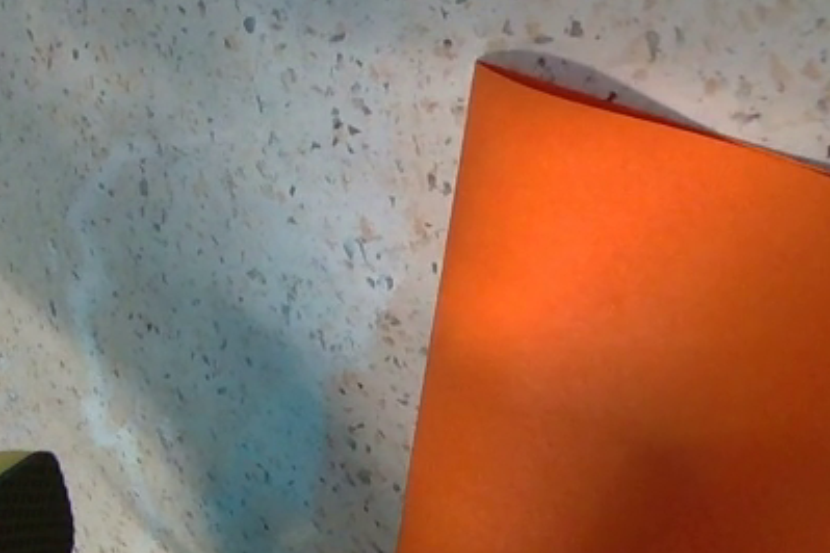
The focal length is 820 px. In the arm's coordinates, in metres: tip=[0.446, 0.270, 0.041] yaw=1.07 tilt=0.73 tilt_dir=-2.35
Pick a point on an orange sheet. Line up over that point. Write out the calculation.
Orange sheet: pixel (714, 358)
Going straight down, the gripper lands at: (584, 398)
Gap right in the picture ≈ 0.018 m
Gap up in the picture ≈ 0.012 m
Picture right, in the arm's axes = (cos(yaw), sin(yaw)) = (cos(1.07), sin(1.07)) = (0.480, 0.877)
Picture up, in the arm's axes = (-sin(yaw), cos(yaw)) = (-0.877, 0.480)
Move = gap right × picture right + gap up × picture up = 0.018 × (0.480, 0.877) + 0.012 × (-0.877, 0.480) = (-0.002, 0.022) m
Goal = tip + move = (0.446, 0.270) + (-0.002, 0.022) = (0.444, 0.292) m
Distance to move = √((-0.002)² + 0.022²) = 0.022 m
Lined up before moving (within 0.02 m)? 0.022 ≥ 0.02, so no
